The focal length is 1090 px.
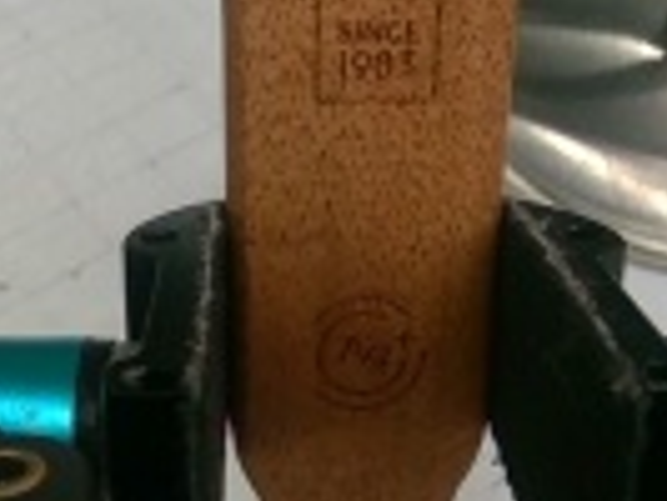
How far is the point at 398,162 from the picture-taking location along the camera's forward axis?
0.293 ft

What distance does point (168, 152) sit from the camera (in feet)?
0.960

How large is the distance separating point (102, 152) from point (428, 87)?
0.706 ft

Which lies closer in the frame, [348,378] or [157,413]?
[157,413]

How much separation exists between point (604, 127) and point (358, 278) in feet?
0.727

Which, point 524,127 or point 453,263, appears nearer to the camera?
point 453,263

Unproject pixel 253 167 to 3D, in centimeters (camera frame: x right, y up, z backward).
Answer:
(-0.7, 0.7, -8.9)

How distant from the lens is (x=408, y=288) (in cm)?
9.1

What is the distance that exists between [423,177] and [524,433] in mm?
22

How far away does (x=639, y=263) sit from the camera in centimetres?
27.4

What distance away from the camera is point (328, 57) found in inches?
3.45

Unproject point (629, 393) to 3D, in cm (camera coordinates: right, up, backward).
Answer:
(1.9, -0.9, -7.2)

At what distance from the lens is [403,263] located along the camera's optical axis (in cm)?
9.0

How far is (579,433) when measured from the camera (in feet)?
0.259

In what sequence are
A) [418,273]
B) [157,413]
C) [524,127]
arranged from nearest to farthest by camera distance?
[157,413], [418,273], [524,127]

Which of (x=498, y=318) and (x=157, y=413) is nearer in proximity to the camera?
(x=157, y=413)

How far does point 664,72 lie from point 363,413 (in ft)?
0.796

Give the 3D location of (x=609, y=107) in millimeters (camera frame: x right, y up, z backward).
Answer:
(74, 39, -302)

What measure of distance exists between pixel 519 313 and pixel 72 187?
8.35 inches

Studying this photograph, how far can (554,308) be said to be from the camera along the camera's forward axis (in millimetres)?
83

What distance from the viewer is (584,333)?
0.259 feet

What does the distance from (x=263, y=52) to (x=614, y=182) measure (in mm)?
213

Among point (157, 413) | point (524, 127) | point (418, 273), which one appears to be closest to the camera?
point (157, 413)
